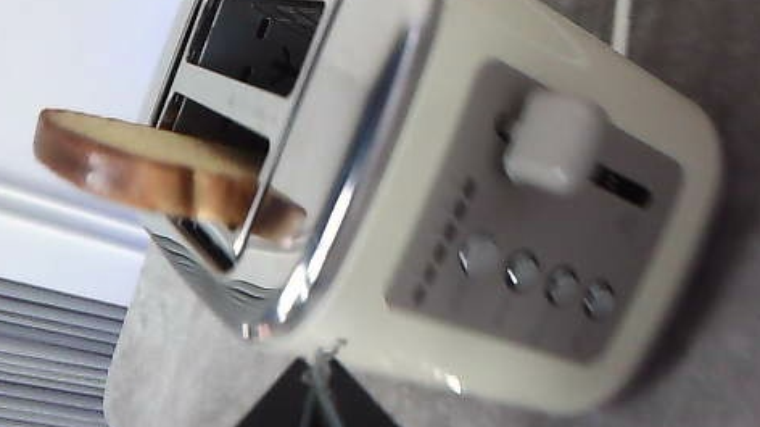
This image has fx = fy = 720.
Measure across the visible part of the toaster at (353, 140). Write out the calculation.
Real span ≈ 28.0 cm
Edge pixels: (160, 63), (686, 273)
Span in pixels = √((686 - 160)² + (273 - 63)²) = 566 px
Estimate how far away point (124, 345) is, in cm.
91.4
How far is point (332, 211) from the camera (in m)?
0.225
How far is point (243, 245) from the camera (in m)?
0.260
